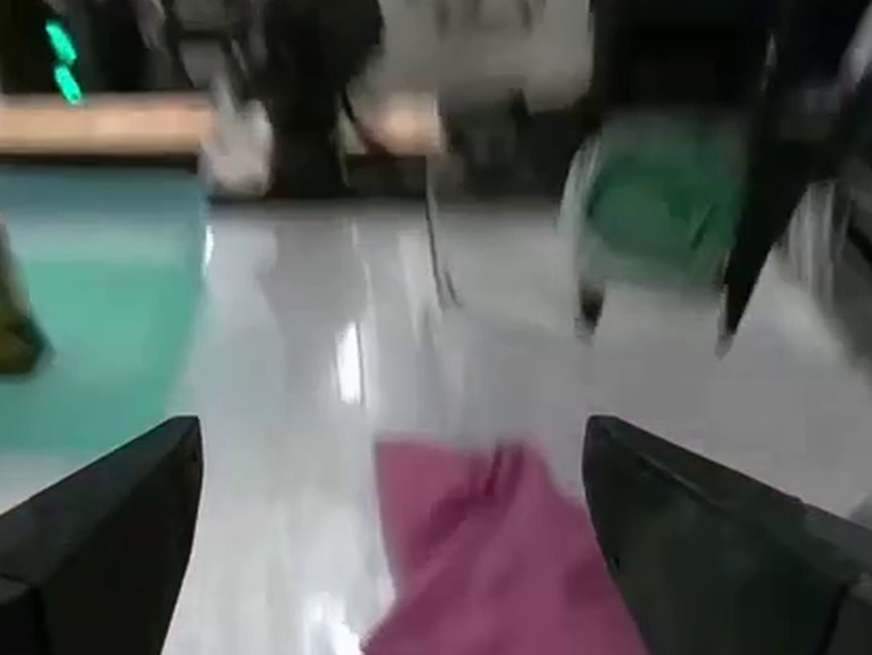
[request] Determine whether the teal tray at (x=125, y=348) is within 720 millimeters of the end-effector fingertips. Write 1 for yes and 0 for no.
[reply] 1
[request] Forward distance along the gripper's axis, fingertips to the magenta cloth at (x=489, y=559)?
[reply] It's 16.3 centimeters.
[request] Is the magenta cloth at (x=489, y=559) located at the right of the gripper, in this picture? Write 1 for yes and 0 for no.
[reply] 1
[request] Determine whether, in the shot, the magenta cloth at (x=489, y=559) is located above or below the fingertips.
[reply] In the shot, the magenta cloth at (x=489, y=559) is below the fingertips.
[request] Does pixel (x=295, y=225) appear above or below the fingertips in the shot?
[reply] Pixel (x=295, y=225) appears above the fingertips in the shot.
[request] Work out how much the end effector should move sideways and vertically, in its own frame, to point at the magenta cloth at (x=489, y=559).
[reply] It's 5.9 centimeters to the right and 15.0 centimeters down in the gripper's frame.
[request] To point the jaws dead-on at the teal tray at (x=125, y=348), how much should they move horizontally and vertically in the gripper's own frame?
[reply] Aligning the claw with the teal tray at (x=125, y=348) in the tool frame takes 15.0 centimeters to the left and 10.6 centimeters down.
